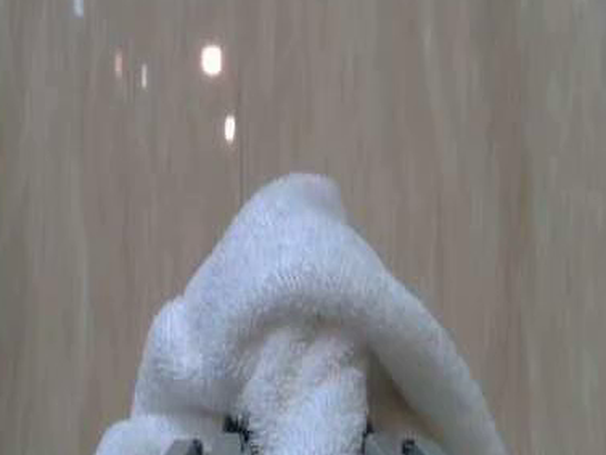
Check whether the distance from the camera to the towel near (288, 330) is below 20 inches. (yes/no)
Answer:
yes
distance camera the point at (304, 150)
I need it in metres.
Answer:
approx. 0.323 metres
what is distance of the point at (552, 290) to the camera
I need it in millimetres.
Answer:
approx. 324 millimetres
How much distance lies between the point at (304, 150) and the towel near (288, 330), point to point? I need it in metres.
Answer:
approx. 0.153 metres
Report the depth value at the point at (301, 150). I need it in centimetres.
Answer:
approx. 32.3 centimetres
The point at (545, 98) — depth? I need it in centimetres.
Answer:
approx. 33.8 centimetres
